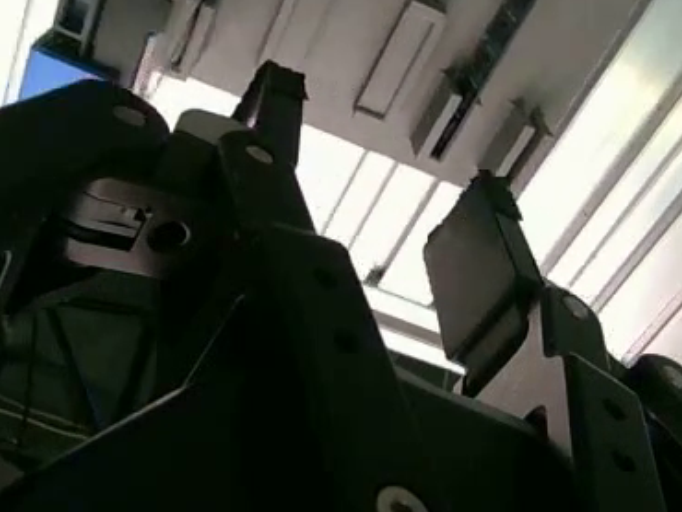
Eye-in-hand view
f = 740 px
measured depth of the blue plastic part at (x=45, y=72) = 16.7 centimetres.
